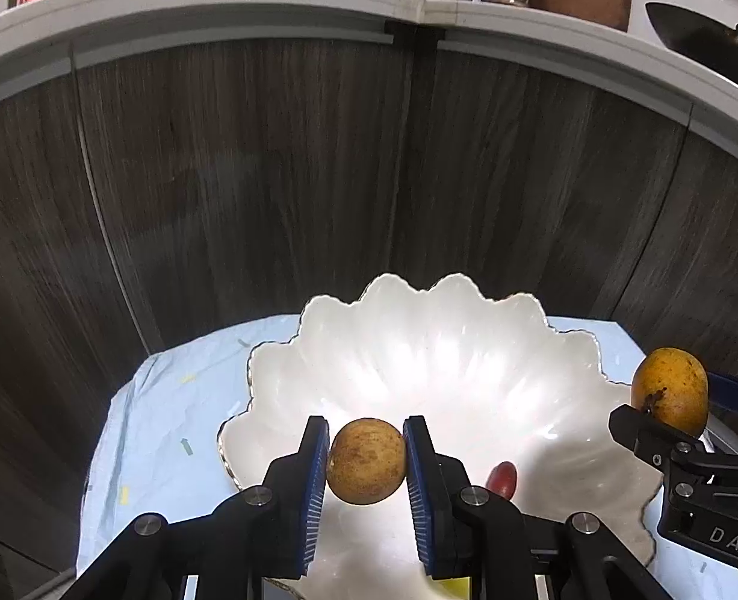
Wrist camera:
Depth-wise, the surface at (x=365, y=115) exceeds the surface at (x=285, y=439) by 24.6 centimeters.
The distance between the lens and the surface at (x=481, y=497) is 6.9 centimeters.
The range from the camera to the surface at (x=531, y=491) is 22.2 centimeters.
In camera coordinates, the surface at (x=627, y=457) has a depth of 19.8 centimeters.
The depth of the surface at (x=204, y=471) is 21.8 centimeters.
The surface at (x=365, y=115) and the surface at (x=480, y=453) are 43.3 centimeters apart.
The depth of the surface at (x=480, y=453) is 25.0 centimeters.
